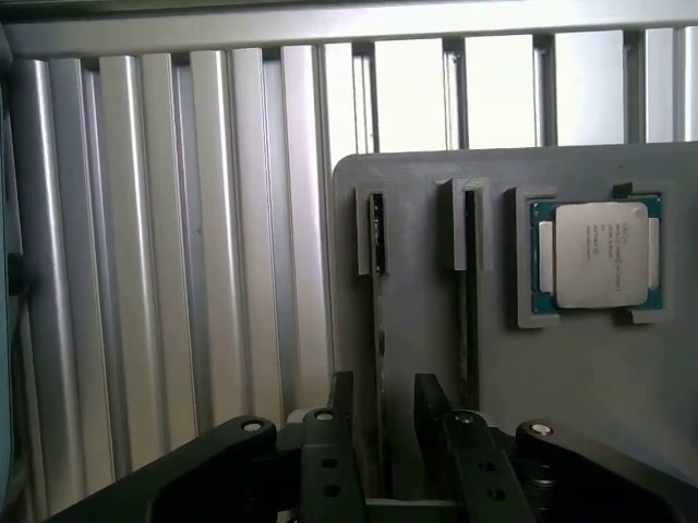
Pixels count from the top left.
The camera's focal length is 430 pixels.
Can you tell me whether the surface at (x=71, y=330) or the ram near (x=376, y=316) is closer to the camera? The ram near (x=376, y=316).
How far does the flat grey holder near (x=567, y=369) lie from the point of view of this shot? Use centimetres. About 18.8 centimetres.
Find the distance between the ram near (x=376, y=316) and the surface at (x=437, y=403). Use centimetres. About 5.2 centimetres.
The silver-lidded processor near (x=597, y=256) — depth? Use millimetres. About 171 millimetres.
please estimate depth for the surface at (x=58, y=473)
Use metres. About 0.200 metres.
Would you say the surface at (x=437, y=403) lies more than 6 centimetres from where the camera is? Yes.
